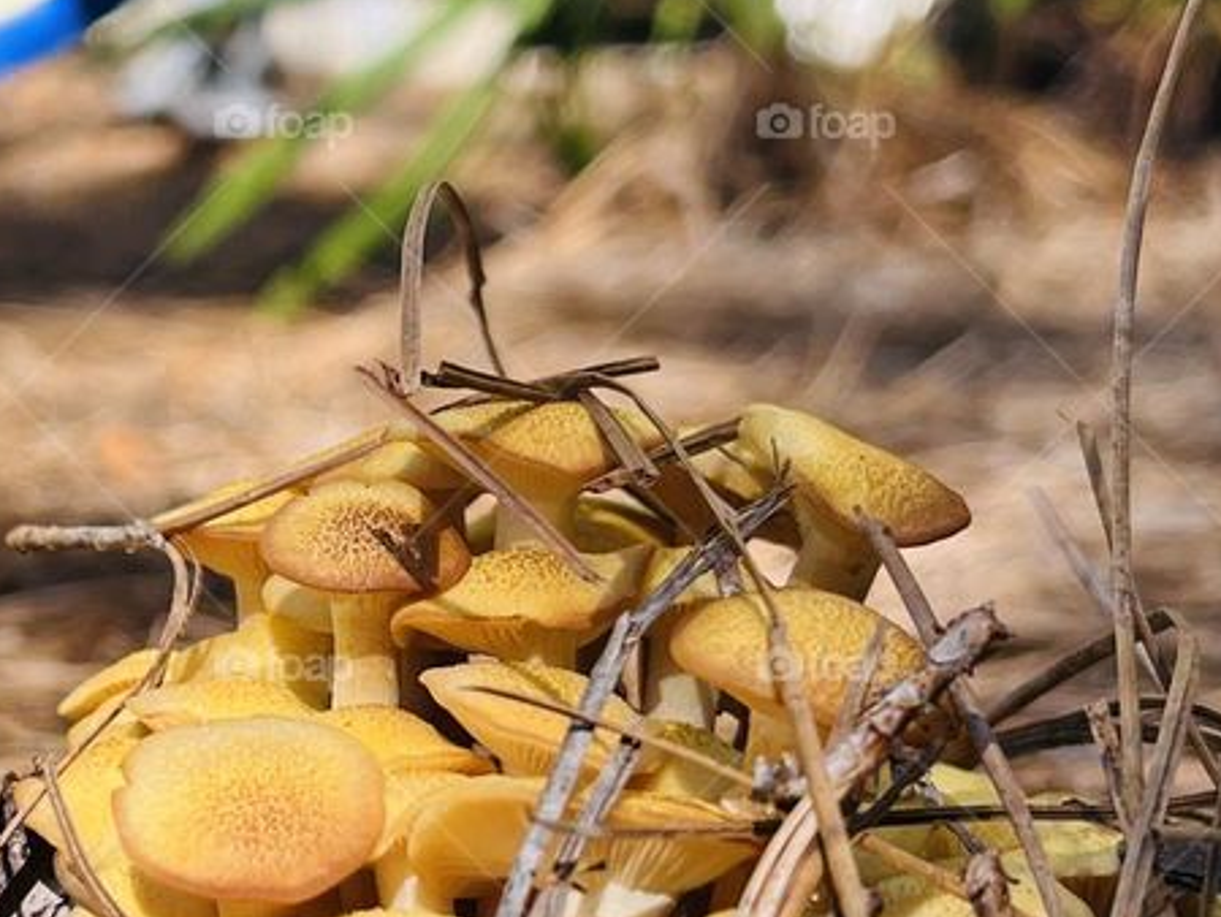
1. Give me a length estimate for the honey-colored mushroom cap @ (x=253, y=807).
2.5 centimeters.
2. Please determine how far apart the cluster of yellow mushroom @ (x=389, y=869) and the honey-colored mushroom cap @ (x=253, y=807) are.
2.7 centimeters.
